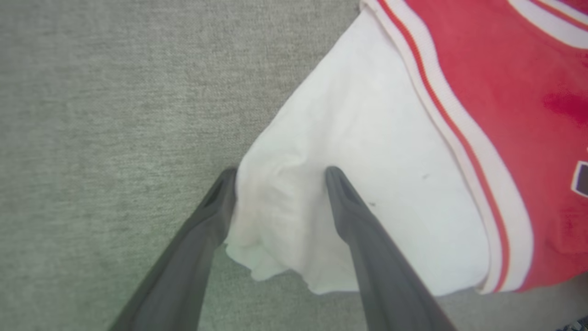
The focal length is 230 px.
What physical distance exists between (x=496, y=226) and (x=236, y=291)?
0.434 feet

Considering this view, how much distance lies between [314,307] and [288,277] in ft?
0.07

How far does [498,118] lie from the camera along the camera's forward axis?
11.5 centimetres

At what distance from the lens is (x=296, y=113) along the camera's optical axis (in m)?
0.10

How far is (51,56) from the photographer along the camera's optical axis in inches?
3.47

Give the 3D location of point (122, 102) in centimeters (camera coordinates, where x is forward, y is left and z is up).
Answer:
(9.1, 7.0, 2.3)

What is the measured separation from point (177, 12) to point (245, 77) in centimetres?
4.2

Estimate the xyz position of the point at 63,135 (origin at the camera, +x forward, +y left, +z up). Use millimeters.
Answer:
(87, 94, 9)

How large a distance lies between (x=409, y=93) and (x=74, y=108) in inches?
5.93

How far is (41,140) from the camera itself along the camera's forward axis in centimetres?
8.6

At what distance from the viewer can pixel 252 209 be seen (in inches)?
3.88

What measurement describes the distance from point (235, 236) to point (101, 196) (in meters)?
0.06

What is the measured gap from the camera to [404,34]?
105mm

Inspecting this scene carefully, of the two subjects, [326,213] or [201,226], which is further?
[326,213]

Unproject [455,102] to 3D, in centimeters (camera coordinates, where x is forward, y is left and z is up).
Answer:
(11.1, -8.2, 2.8)

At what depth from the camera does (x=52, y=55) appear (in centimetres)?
8.8

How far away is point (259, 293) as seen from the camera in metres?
0.10

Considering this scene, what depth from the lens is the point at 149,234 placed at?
9.2 cm

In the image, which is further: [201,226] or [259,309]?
[259,309]

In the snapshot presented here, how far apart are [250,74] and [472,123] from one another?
113 mm

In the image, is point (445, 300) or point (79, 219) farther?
point (445, 300)
